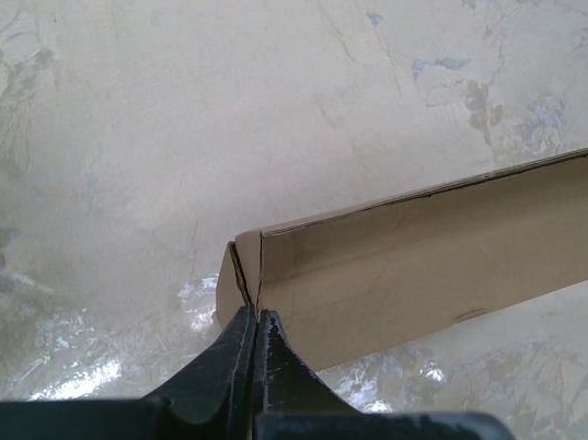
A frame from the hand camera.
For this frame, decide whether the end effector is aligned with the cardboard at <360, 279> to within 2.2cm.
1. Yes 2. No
2
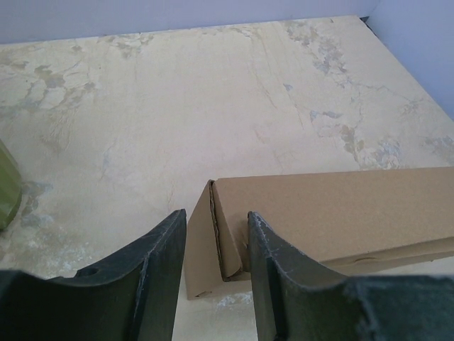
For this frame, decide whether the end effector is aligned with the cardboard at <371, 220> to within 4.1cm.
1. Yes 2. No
2
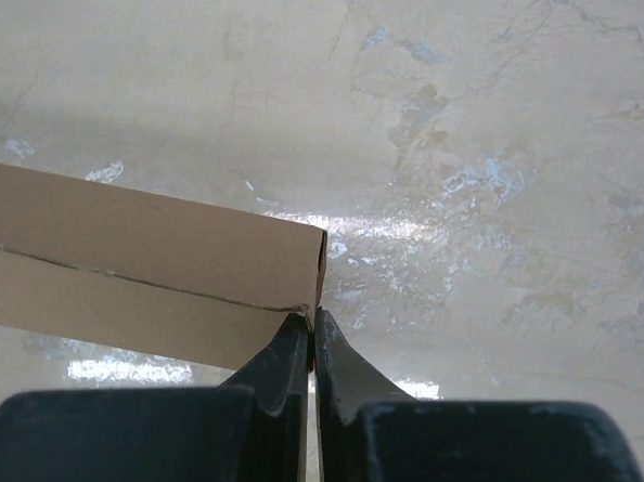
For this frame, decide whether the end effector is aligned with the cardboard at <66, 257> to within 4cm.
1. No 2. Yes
1
